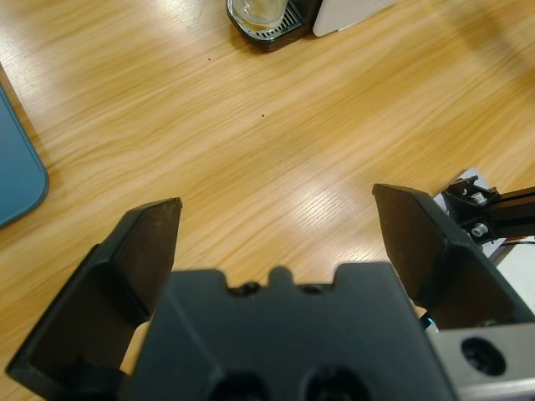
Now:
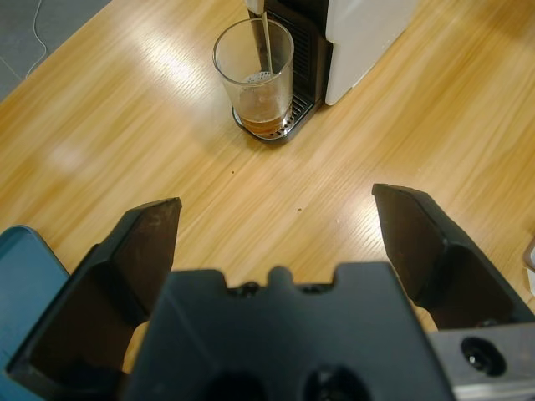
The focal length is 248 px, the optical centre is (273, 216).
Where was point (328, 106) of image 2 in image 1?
[314, 37]
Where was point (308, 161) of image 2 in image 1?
[282, 77]
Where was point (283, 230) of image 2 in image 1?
[242, 128]
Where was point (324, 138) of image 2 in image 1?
[302, 62]
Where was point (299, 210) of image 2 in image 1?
[262, 115]
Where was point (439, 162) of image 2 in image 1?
[385, 118]
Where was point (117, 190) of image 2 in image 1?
[82, 33]
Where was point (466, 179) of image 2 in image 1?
[400, 138]
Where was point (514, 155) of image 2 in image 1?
[440, 133]
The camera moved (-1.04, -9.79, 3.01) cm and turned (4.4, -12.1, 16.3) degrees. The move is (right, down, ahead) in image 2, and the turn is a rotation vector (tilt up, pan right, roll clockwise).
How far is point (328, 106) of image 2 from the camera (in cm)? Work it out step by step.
In image 1: (314, 37)
Lens distortion: small
Corrected for the turn = (314, 37) rotated by (-4.4, 12.1, -16.3) degrees = (316, 47)
Parallax in y = 47 - 106 = -59 px
Pixels from centre = 47 - 216 = -169 px
Depth = (focal length * move down - pixels from centre * move ahead) / parallax = (248 * (-9.79) - (-169) * 3.01) / (-59) = (-2427.92 - (-508.69)) / (-59) = -1919.23 / (-59) = 32.5 cm
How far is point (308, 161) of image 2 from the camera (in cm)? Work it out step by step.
In image 1: (282, 77)
Lens distortion: small
Corrected for the turn = (282, 77) rotated by (-4.4, 12.1, -16.3) degrees = (297, 95)
Parallax in y = 95 - 161 = -66 px
Pixels from centre = 95 - 216 = -121 px
Depth = (focal length * move down - pixels from centre * move ahead) / parallax = (248 * (-9.79) - (-121) * 3.01) / (-66) = (-2427.92 - (-364.21)) / (-66) = -2063.71 / (-66) = 31.3 cm
